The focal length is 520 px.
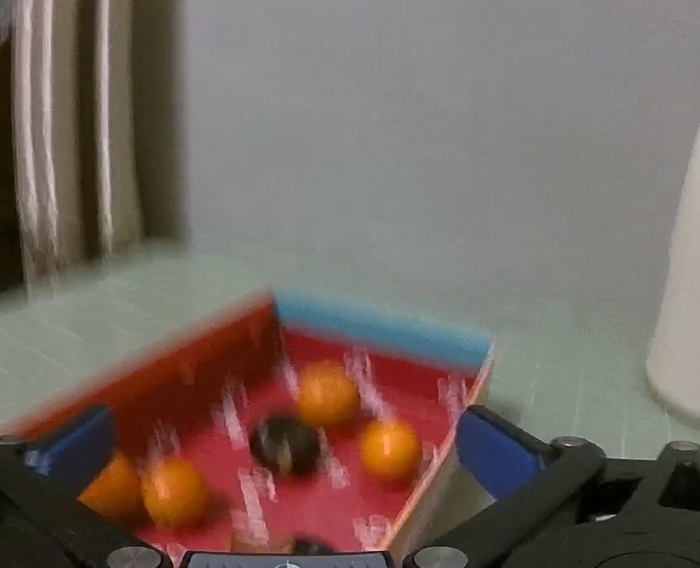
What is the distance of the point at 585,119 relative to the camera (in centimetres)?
44.6

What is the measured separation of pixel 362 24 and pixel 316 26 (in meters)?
0.059

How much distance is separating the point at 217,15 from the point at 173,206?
281 mm

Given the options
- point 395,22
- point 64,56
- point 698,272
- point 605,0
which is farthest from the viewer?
point 64,56

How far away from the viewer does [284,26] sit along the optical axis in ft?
1.852

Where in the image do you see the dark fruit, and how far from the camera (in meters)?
(285, 448), 0.264 meters

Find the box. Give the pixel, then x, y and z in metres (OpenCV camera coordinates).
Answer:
(149, 374), at (-0.111, 0.051, 0.276)

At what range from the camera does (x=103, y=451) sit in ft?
0.360

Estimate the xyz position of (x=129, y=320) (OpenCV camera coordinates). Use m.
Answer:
(-0.205, 0.034, 0.459)

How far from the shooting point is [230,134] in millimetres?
641

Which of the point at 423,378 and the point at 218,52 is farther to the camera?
the point at 218,52

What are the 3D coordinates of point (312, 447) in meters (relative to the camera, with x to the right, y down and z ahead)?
(-0.019, 0.087, 0.272)

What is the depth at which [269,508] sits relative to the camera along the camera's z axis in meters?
0.246

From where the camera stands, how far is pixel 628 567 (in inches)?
2.06

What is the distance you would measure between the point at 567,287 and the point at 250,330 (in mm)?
321

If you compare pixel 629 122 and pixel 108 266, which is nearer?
pixel 629 122

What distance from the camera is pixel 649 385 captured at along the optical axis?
0.378m

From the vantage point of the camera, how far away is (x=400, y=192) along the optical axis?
557 millimetres

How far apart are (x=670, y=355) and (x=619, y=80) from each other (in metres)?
0.254
